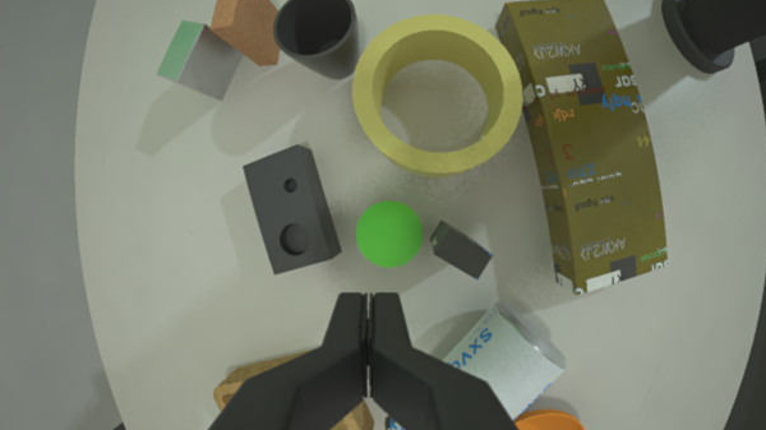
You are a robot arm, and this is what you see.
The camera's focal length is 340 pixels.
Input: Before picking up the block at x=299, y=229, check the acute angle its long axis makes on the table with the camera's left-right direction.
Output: approximately 73 deg
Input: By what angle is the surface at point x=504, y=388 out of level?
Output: approximately 9 deg
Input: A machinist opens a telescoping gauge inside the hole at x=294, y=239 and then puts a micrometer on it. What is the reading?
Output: approximately 2.1 cm
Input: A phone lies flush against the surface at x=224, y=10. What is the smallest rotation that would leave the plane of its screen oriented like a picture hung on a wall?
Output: approximately 90 deg
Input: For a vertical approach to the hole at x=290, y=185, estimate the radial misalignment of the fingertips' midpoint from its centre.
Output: approximately 8.2 cm
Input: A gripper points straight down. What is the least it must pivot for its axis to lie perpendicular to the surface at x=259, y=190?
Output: approximately 0 deg
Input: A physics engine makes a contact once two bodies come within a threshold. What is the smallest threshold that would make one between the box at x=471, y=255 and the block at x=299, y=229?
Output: approximately 6.3 cm
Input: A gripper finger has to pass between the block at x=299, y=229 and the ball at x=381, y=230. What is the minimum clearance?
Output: approximately 1.8 cm
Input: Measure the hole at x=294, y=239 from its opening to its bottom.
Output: approximately 1.1 cm
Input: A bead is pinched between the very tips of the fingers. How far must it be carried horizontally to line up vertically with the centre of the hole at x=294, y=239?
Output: approximately 6.6 cm
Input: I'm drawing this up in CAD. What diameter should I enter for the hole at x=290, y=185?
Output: approximately 1.0 cm
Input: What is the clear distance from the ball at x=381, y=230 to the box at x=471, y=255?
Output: approximately 0.6 cm
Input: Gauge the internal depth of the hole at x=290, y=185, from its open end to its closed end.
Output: approximately 0.9 cm
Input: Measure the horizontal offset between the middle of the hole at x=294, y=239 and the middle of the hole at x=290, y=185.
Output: approximately 3.5 cm
